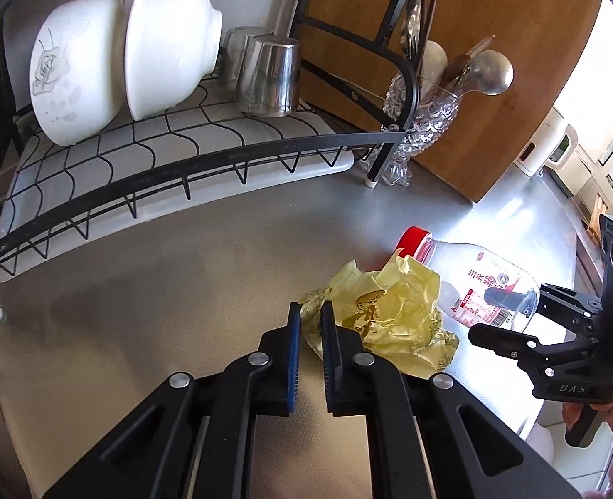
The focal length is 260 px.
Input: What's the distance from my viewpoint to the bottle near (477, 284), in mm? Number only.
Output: 152
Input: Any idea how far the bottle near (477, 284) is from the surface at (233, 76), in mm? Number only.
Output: 307
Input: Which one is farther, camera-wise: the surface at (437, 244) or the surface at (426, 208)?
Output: surface at (426, 208)
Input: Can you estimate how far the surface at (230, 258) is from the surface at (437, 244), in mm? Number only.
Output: 151
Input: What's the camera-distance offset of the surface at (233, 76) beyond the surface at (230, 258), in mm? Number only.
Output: 53
